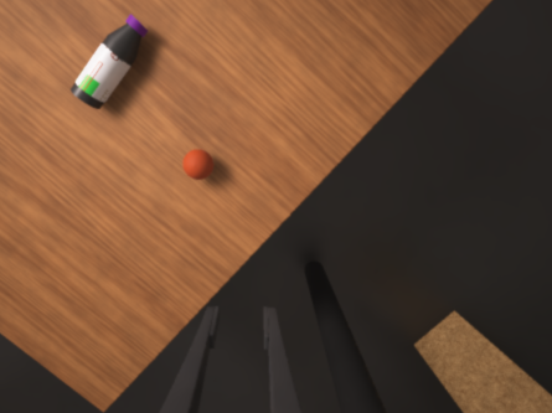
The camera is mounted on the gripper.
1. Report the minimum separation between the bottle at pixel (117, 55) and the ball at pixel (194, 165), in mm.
Approx. 157 mm
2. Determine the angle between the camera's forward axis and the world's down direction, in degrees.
Approx. 11 degrees
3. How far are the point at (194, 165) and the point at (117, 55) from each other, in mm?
Approx. 199 mm
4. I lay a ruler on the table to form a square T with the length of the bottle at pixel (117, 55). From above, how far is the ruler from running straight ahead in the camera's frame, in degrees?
Approx. 47 degrees
